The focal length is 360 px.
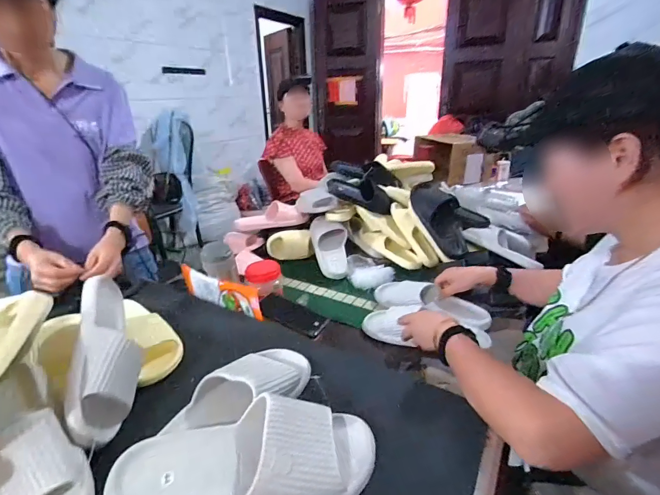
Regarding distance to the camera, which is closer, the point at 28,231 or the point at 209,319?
the point at 209,319

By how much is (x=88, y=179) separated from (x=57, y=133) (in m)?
0.123

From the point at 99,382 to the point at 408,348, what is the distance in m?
0.563

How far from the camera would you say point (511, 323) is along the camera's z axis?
0.891 m

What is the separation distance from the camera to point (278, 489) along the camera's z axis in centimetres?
36.3

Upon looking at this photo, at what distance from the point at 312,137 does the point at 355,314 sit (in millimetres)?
1521

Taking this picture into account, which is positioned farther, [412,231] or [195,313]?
[412,231]

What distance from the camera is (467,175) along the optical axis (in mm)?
2387

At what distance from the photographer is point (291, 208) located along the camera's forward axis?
1247 millimetres

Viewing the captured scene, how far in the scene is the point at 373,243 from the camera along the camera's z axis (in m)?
1.217

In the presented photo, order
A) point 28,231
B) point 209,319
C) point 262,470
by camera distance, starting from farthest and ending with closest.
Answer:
point 28,231 → point 209,319 → point 262,470

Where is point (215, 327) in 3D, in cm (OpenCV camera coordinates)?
(-23.3, 16.2, 72.5)

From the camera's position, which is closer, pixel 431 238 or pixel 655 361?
pixel 655 361

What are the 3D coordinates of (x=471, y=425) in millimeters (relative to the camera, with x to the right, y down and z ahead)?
(191, 242, 482)

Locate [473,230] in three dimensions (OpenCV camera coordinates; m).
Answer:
(0.457, -0.053, 1.135)

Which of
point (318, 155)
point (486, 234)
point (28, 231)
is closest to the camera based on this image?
point (28, 231)

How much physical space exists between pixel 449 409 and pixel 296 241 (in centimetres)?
74.6

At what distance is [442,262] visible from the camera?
1.115m

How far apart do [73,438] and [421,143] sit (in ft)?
7.355

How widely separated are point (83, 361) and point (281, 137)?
1.792 m

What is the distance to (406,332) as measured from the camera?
740mm

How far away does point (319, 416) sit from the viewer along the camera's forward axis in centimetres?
42.7

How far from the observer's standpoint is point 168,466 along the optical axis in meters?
0.392
